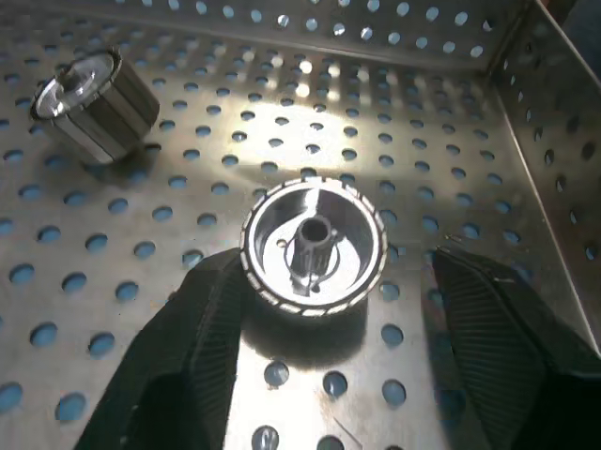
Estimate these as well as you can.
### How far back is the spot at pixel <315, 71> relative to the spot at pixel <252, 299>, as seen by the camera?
3.1 inches

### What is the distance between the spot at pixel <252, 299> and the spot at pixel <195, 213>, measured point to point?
1.5 inches

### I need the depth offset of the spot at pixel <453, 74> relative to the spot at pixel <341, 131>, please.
1.4 inches

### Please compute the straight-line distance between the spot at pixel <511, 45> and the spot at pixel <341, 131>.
4.1 inches

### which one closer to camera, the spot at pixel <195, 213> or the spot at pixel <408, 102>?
The spot at pixel <195, 213>

